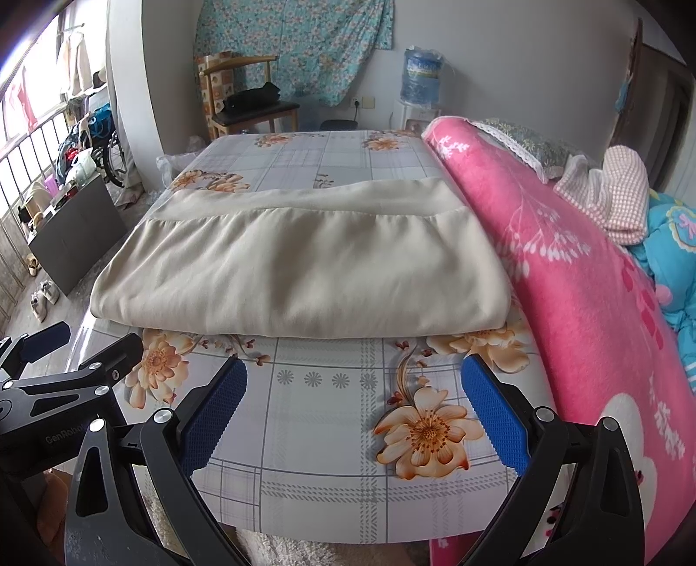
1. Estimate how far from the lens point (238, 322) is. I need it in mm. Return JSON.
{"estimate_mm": 223}
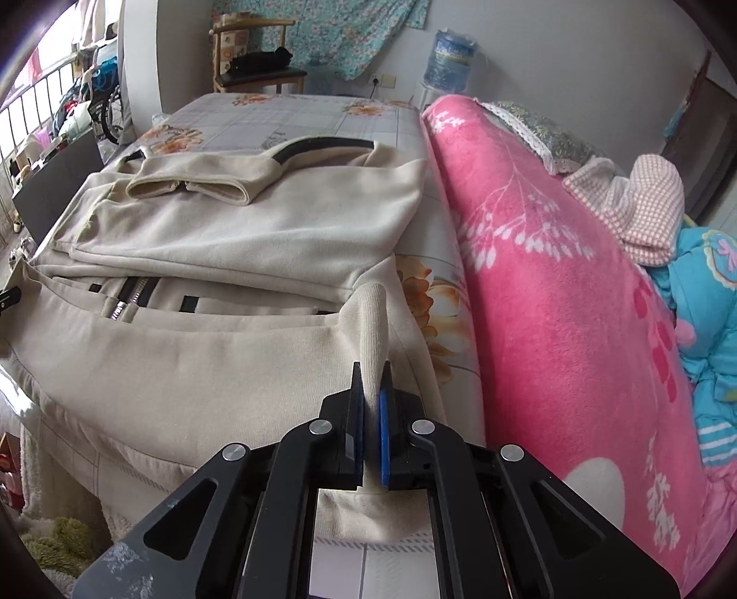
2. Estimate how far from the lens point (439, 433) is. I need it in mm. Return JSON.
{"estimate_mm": 75}
